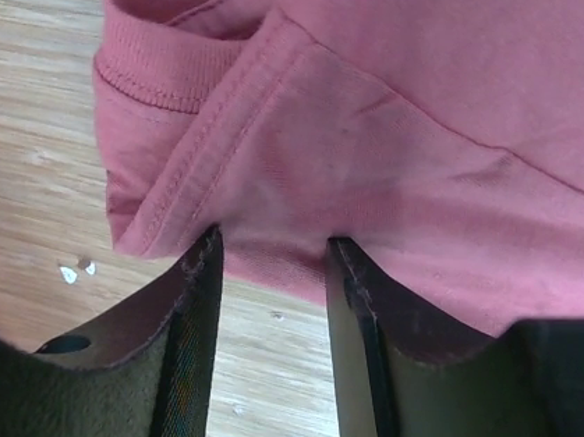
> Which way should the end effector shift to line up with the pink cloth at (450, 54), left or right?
right
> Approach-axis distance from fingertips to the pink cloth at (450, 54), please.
approximately 1.5 cm
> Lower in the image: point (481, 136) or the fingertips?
the fingertips
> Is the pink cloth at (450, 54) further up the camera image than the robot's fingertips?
yes
